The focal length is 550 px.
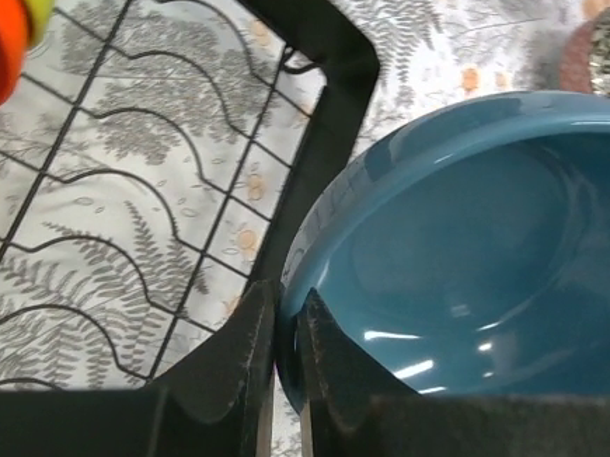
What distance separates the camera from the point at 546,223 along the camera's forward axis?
0.534 feet

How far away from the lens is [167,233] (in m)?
0.308

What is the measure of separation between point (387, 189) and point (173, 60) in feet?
0.782

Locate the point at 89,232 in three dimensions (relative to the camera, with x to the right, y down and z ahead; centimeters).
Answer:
(-11.2, 0.2, 28.2)

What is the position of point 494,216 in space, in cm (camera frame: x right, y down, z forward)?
(5.5, -0.3, 16.1)

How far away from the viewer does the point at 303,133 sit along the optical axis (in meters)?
0.363

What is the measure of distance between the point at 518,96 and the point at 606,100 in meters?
0.018

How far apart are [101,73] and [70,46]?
0.019m

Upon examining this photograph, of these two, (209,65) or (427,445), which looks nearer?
(427,445)

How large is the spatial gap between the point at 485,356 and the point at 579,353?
28 mm

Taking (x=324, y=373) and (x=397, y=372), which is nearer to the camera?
(x=324, y=373)

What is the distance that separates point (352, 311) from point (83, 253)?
17.2 cm

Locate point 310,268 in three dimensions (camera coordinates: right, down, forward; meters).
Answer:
(0.001, 0.008, 0.116)

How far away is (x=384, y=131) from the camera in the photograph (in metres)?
0.410

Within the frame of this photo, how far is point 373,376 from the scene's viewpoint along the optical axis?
85 mm

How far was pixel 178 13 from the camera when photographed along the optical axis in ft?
1.021

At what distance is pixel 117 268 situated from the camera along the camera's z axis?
29.1 cm

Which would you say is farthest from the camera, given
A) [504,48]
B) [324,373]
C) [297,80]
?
[504,48]

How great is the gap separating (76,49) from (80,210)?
3.25 inches

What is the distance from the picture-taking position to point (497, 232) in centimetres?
16.4

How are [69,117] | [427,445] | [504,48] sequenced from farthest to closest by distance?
[504,48], [69,117], [427,445]

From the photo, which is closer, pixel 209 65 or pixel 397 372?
pixel 397 372

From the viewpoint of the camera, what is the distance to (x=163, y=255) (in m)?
0.307
